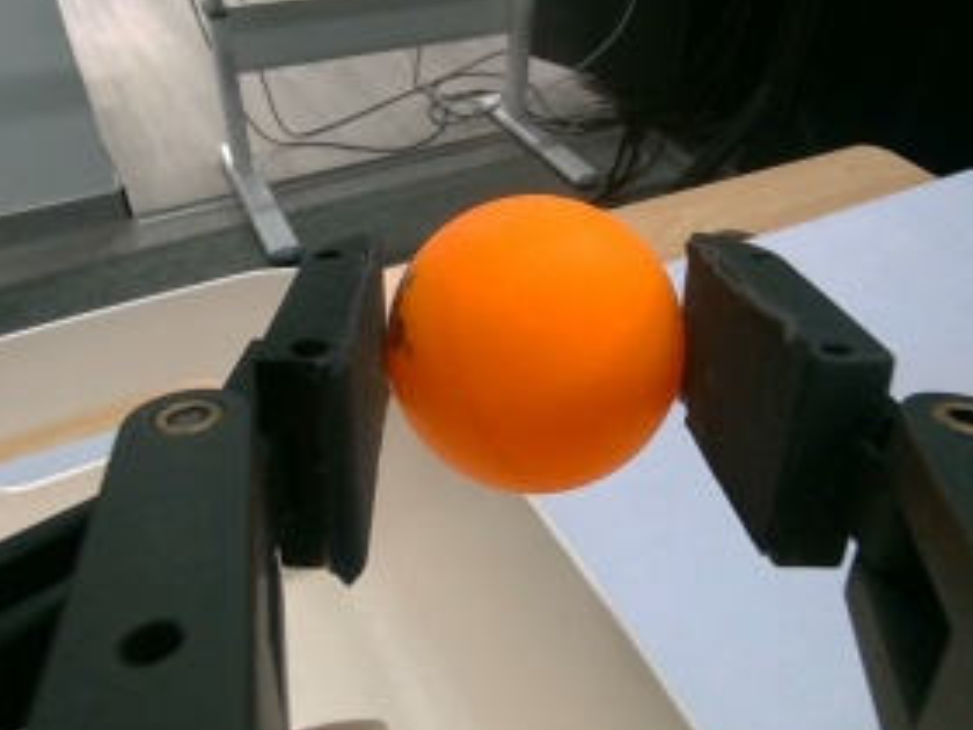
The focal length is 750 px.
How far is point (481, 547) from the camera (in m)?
0.226
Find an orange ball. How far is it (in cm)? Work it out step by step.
Location: (533, 352)
Endpoints: (430, 239), (637, 446)
Span in pixels = sqrt((637 - 430)^2 + (446 - 239)^2) = 293 px
Physical span: about 4.4 cm
Distance from the camera = focal length * physical span / span in pixels = 750 * 4.4 / 293 = 11.3 cm
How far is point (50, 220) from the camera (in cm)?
164.5
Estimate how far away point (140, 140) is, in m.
2.005
